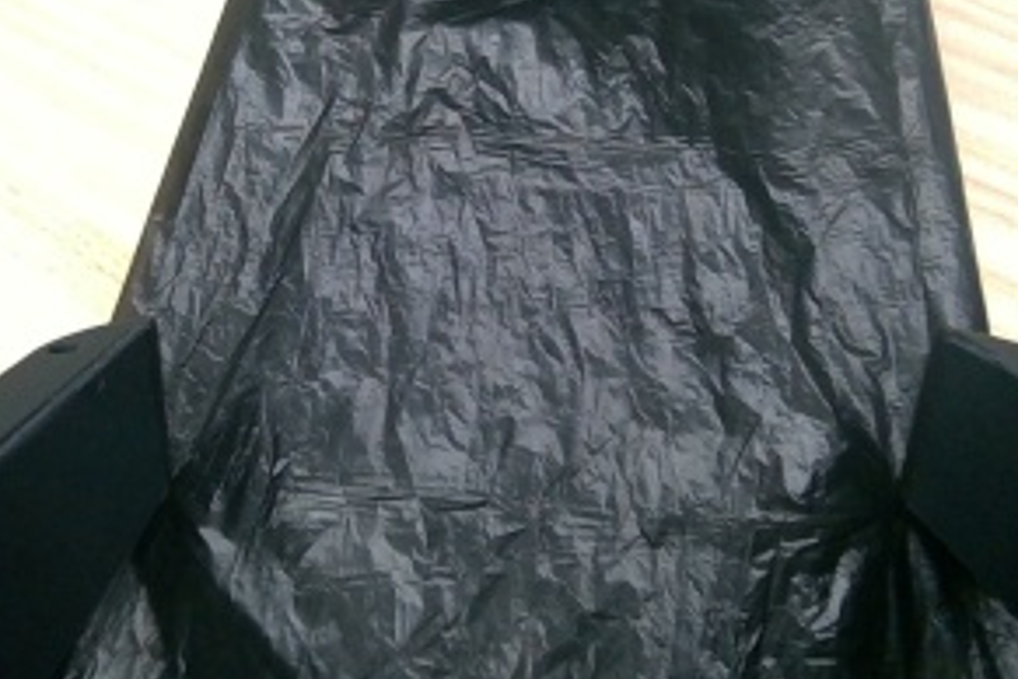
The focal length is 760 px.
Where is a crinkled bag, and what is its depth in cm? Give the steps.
Position in the image: (557, 306)
Edge pixels: (124, 290), (977, 290)
Size in pixels = 977 - 124 = 853 px
Real size ≈ 10.8 cm
Distance from the camera = focal length × real size / size in pixels = 760 × 10.8 / 853 = 9.6 cm
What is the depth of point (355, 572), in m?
0.080
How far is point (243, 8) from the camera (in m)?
0.120
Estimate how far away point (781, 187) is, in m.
0.102
